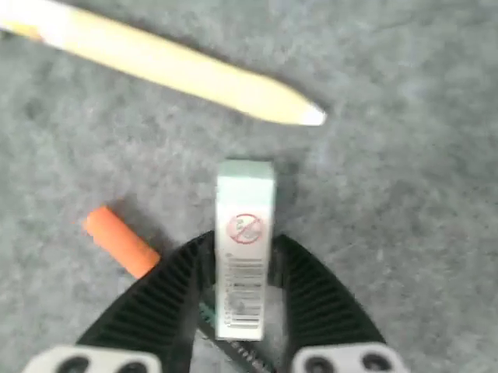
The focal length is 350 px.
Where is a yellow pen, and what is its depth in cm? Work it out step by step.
Pixel: (99, 39)
Edge pixels: (154, 82), (169, 40)
Apparent size = √((169 − 154)² + (82 − 40)²) = 45 px
True size ≈ 1.2 cm
Depth = focal length × true size / apparent size = 350 × 1.2 / 45 = 9.3 cm
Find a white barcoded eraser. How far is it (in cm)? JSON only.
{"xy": [246, 182], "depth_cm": 10.6}
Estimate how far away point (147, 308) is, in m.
0.09
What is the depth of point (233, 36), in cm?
9.5
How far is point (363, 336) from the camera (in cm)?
8.0
